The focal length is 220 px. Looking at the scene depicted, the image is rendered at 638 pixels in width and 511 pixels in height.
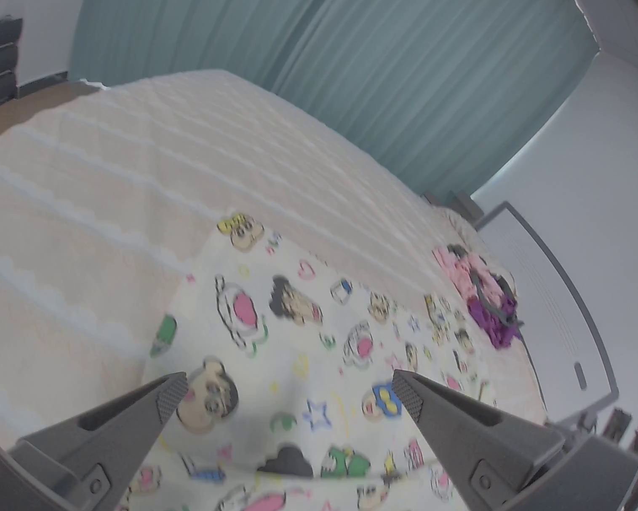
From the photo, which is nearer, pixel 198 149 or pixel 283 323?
pixel 283 323

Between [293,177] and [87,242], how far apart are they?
337mm

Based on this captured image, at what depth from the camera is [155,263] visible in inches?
5.85

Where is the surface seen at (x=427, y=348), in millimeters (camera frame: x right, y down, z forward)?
(177, 144, 317)

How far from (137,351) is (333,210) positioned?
1.195 ft

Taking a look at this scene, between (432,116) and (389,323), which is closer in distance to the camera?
(389,323)

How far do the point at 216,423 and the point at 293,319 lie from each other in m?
0.112

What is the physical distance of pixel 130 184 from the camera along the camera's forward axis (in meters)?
0.175

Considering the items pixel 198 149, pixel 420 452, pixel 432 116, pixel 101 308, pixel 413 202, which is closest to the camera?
pixel 101 308

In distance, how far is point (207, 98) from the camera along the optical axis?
0.448 metres

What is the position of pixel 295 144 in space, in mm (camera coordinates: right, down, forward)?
(-54, -286, 532)

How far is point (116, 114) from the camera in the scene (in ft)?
0.734

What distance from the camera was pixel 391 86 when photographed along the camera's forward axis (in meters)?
1.156

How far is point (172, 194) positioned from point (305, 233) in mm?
176

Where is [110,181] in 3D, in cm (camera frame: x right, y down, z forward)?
(-21.4, -8.3, 16.1)

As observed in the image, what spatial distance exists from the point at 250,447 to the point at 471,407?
0.419 ft

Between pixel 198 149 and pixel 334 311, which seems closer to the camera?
pixel 334 311

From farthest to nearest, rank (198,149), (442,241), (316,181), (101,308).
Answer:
(442,241) → (316,181) → (198,149) → (101,308)

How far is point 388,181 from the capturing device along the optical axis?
974 millimetres

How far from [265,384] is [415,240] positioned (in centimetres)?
59.1

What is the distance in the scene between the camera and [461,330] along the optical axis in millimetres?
422

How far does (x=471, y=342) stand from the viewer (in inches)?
15.62

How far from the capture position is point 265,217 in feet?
0.893
